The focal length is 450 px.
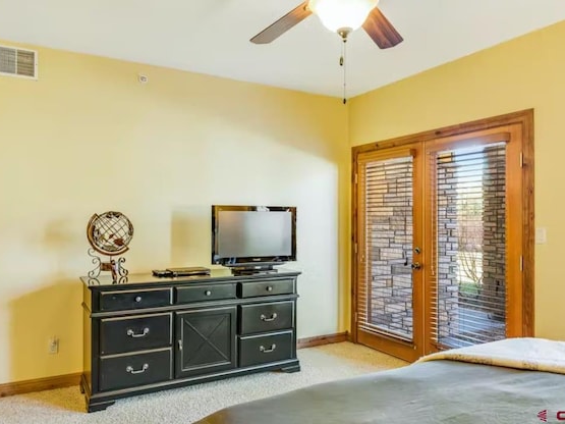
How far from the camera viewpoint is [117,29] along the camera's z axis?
128 inches

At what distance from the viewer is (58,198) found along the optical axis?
361 centimetres

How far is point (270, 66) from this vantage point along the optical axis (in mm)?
4050

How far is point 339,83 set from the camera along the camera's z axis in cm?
454

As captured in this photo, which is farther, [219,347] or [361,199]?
[361,199]

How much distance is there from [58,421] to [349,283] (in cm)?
310

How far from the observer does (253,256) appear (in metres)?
4.04

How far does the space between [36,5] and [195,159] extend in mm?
1727

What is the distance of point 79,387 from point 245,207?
1.98 m

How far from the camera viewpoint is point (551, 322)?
3.16m

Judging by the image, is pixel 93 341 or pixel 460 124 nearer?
pixel 93 341

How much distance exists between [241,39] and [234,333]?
2.35 m

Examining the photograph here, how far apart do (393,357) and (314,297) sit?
1.00 m

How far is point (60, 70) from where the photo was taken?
11.9 feet

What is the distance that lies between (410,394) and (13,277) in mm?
3153

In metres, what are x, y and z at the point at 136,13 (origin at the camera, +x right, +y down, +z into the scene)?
(-0.98, -1.33, 3.01)

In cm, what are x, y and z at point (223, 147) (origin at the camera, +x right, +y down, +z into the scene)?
(-57, -62, 433)

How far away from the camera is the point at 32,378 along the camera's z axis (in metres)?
3.51

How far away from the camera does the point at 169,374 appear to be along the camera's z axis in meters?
3.42

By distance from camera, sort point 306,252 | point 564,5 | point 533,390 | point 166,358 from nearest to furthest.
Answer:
point 533,390, point 564,5, point 166,358, point 306,252

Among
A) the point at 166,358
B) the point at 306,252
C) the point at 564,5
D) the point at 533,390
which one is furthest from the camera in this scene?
the point at 306,252

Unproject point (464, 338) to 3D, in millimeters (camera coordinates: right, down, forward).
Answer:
(1523, 1059, 3767)

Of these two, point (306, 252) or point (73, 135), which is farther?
point (306, 252)
